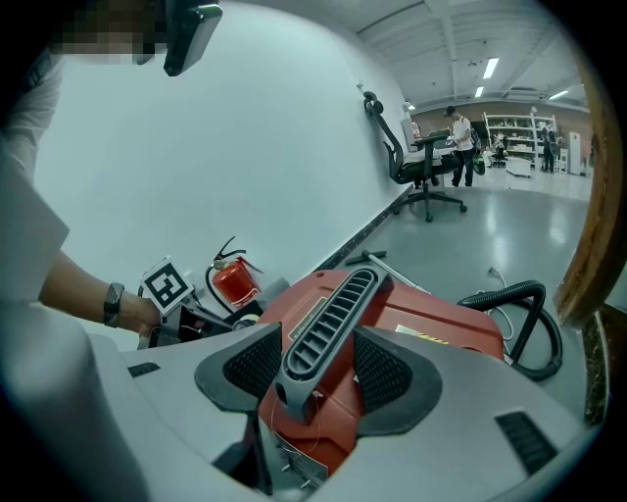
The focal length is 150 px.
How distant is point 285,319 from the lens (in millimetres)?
159

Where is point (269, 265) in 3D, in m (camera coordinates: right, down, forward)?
(-0.211, 0.061, 0.681)

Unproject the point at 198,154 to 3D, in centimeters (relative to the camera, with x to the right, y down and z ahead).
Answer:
(-44.2, -37.4, 41.5)

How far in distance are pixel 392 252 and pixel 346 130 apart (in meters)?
0.918

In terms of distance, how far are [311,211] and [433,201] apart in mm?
1440

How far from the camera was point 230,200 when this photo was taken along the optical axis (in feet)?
1.742

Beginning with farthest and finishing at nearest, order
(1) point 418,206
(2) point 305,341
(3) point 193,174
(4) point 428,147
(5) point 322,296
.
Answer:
(1) point 418,206 > (4) point 428,147 > (3) point 193,174 > (5) point 322,296 > (2) point 305,341

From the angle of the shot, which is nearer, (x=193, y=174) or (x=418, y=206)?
(x=193, y=174)

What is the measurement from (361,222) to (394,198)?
716 mm

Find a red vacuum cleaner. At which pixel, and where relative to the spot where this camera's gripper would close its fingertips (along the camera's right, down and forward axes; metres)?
(440, 324), offset (0.118, 0.010, -0.007)

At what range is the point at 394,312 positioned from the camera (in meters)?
0.127

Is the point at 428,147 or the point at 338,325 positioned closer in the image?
the point at 338,325

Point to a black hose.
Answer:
(530, 324)

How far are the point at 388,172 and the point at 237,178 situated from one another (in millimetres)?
1429

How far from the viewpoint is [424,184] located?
1.114 m

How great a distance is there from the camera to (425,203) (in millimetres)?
1089

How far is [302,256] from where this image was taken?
31.24 inches

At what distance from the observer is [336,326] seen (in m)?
0.104

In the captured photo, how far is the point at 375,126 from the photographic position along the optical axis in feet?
3.636
